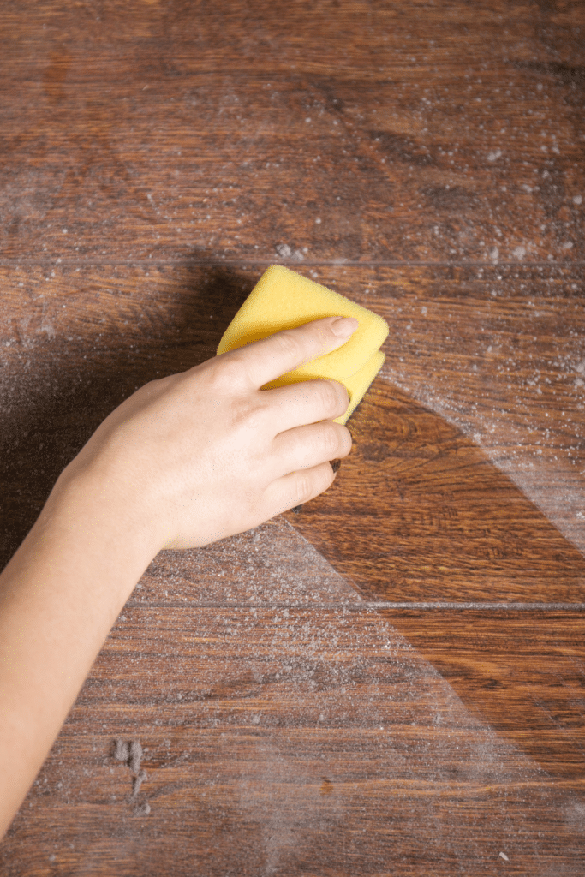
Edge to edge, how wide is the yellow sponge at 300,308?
7.6 centimetres
